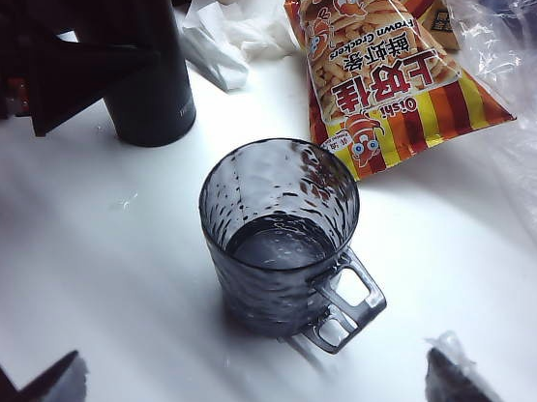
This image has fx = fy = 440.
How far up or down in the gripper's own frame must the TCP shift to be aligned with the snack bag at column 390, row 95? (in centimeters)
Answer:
It's 3.2 cm down in the gripper's frame.
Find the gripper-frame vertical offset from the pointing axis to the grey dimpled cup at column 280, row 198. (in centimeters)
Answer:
It's 7.0 cm down.
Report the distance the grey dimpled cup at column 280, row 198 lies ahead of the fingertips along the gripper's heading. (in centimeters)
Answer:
Looks like 16.4 cm.
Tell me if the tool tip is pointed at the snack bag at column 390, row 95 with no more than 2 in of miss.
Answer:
no
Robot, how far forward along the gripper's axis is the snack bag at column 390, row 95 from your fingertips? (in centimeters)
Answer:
Roughly 24.4 cm ahead of the tips.
